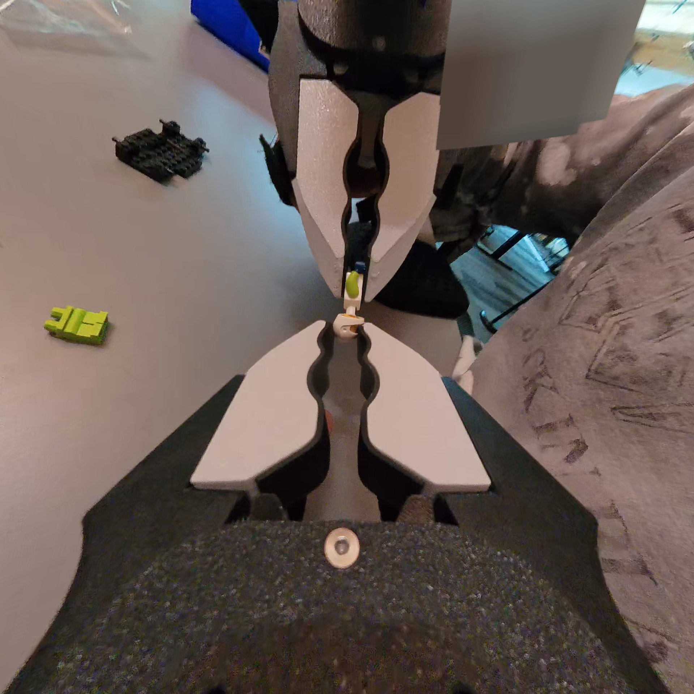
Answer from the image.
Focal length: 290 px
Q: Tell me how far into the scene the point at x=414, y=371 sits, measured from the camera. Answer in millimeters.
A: Approximately 97 millimeters.
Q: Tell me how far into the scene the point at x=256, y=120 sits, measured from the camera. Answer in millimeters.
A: Approximately 392 millimeters.
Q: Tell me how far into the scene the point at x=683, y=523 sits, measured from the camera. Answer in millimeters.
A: Approximately 142 millimeters.
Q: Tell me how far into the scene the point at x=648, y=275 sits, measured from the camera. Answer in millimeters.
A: Approximately 209 millimeters.
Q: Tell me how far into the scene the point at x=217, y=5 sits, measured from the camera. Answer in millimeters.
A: Approximately 484 millimeters.
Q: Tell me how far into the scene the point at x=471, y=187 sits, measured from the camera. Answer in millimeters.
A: Approximately 324 millimeters.
